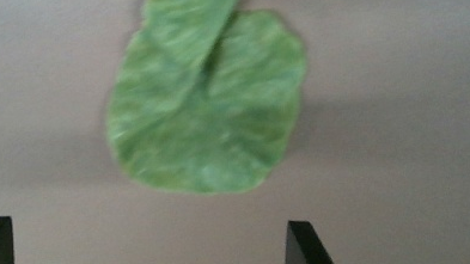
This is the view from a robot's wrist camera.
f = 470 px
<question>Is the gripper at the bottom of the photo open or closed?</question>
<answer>It is open</answer>
<question>In this wrist-cam shot, is the lettuce seen at (206, 100) right of the fingers? Reply YES or NO.</question>
<answer>YES</answer>
<question>How far vertically does the lettuce seen at (206, 100) sit from the gripper's forward line, in the gripper's own frame? Give it in centimetres. Roughly is fine.</question>
<answer>up by 4 cm</answer>
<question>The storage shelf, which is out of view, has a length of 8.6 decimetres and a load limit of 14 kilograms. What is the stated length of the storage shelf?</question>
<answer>The stated length of the storage shelf is 8.6 decimetres.</answer>
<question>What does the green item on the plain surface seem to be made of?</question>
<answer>It seems to be made of leafy plant material, or an imitation of it.</answer>
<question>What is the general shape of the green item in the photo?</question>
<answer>Roughly rounded and leaf-like</answer>
